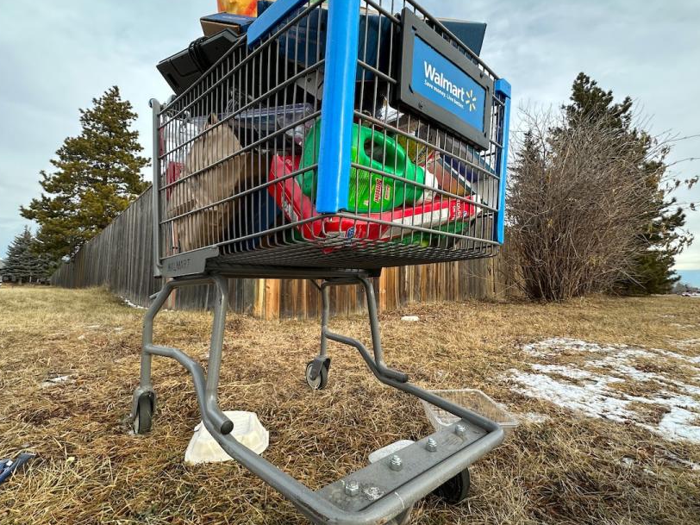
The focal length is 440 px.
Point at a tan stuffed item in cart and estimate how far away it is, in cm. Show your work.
Location: (208, 188)
Opposite edges: (187, 250), (227, 124)
Span in the image = √((227 - 187)² + (250 - 124)²) = 132 px
True span ≈ 32.4 cm
Depth = focal length × true span / span in the image = 440 × 32.4 / 132 = 108.0 cm
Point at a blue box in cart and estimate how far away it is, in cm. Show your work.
Location: (317, 31)
Opposite edges: (257, 14), (390, 46)
Span in the image = √((390 - 257)² + (46 - 14)²) = 137 px
True span ≈ 27.0 cm
Depth = focal length × true span / span in the image = 440 × 27.0 / 137 = 86.7 cm
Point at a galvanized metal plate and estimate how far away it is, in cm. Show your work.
Location: (407, 470)
Opposite edges: (331, 501), (483, 430)
Span in the image = √((483 - 331)² + (501 - 430)²) = 168 px
True span ≈ 30.9 cm
Depth = focal length × true span / span in the image = 440 × 30.9 / 168 = 80.9 cm
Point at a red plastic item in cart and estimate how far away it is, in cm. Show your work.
Location: (353, 224)
Opposite edges: (275, 200), (473, 217)
Span in the image = √((473 - 275)² + (217 - 200)²) = 199 px
True span ≈ 39.5 cm
Depth = focal length × true span / span in the image = 440 × 39.5 / 199 = 87.3 cm
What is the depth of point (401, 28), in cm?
88.1
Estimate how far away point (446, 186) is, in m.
1.044
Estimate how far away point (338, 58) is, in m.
0.752
